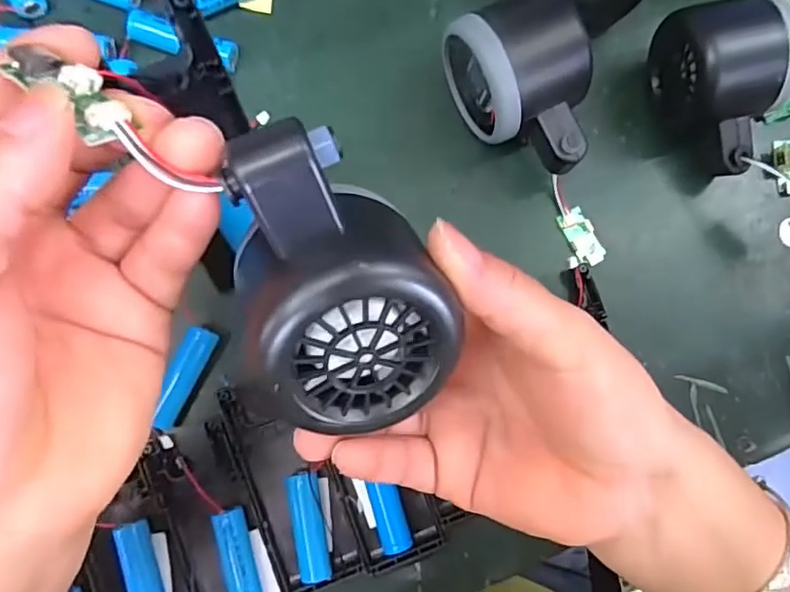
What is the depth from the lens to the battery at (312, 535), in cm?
27.9
